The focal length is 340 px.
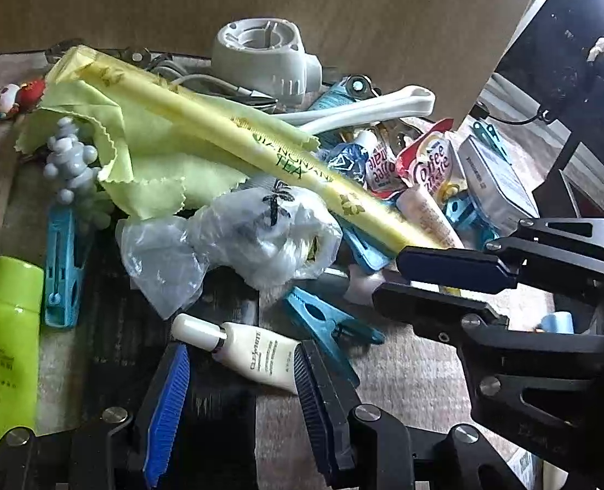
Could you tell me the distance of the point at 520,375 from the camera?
8.7cm

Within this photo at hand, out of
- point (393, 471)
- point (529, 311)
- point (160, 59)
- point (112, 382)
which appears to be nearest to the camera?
point (393, 471)

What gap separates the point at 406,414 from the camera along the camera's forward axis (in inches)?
6.20

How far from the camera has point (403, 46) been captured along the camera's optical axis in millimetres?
218

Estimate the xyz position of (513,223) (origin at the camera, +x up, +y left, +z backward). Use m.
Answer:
(0.018, -0.163, -0.220)

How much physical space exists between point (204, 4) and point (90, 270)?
191 mm

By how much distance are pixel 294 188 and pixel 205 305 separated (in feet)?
0.197

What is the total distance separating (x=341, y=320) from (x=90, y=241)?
12.1cm

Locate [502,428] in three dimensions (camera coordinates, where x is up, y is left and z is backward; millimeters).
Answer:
(-51, -61, -75)

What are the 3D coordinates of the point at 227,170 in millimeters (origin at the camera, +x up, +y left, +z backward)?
(32, 32, -140)

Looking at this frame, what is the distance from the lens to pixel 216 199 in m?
0.126

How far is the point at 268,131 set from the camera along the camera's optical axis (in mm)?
151

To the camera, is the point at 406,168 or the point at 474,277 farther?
the point at 406,168

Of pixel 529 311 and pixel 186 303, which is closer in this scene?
pixel 186 303

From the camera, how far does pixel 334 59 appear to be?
22.6 centimetres

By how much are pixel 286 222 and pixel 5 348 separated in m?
0.127

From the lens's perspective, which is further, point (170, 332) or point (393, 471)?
point (170, 332)

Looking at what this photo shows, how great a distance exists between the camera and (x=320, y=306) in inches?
6.02

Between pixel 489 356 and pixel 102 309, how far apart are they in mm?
147

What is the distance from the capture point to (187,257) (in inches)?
4.64

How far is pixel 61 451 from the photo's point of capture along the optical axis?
0.054 metres

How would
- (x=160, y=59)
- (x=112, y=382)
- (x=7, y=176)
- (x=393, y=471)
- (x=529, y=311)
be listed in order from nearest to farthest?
(x=393, y=471)
(x=112, y=382)
(x=7, y=176)
(x=160, y=59)
(x=529, y=311)

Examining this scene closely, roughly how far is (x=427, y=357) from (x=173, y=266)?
0.144 meters
